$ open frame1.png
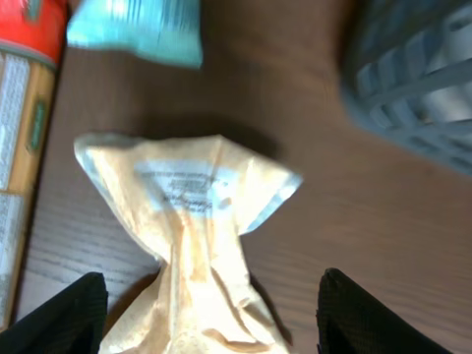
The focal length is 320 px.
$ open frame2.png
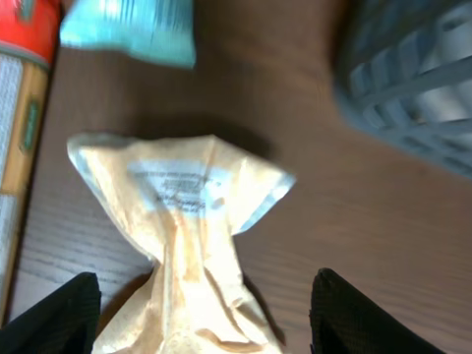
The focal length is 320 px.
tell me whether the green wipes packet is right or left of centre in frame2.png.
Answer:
left
